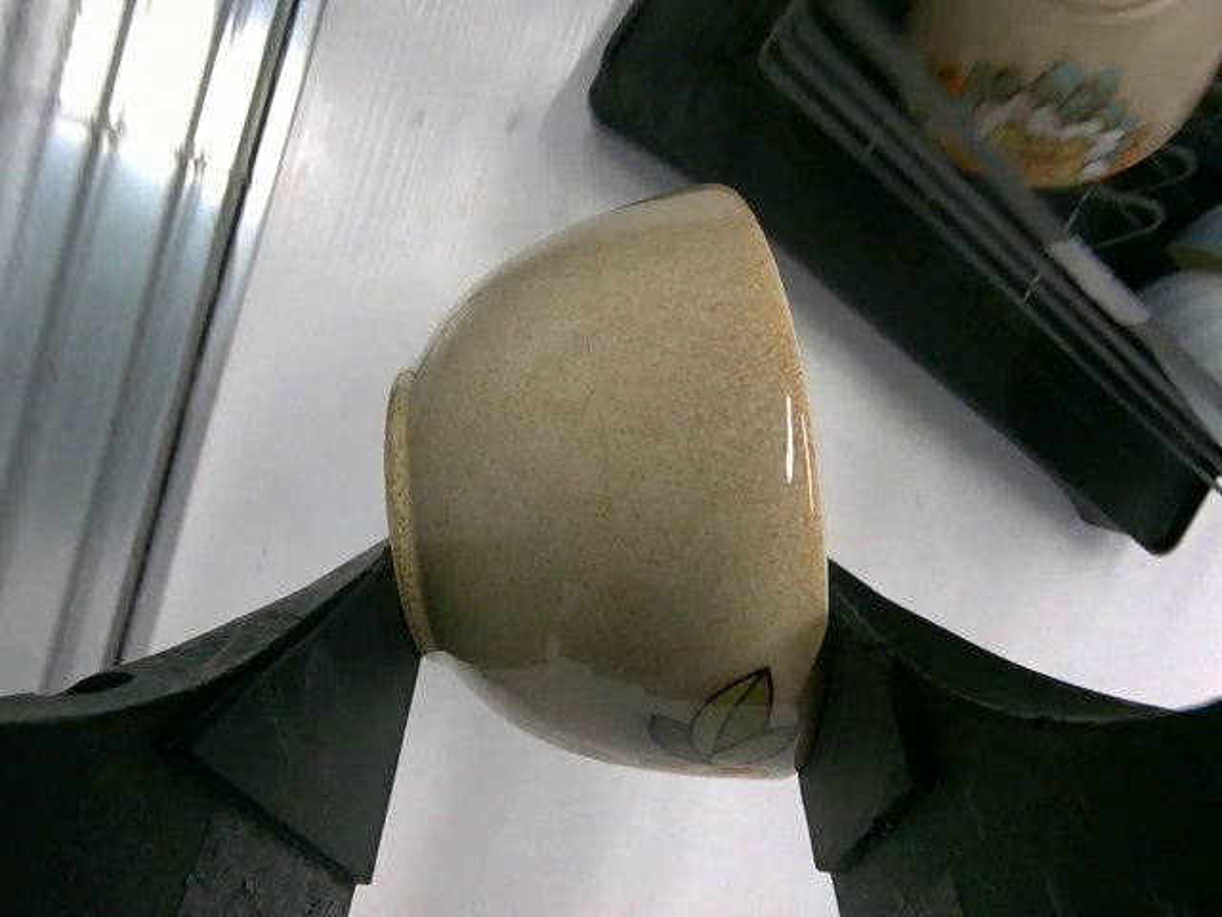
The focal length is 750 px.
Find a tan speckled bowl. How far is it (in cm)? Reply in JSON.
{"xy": [604, 495], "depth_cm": 10.2}
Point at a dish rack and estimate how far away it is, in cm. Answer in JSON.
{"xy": [999, 281], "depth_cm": 35.6}
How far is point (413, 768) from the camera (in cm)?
35.8
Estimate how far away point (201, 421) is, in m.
0.306
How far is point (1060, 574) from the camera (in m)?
0.468
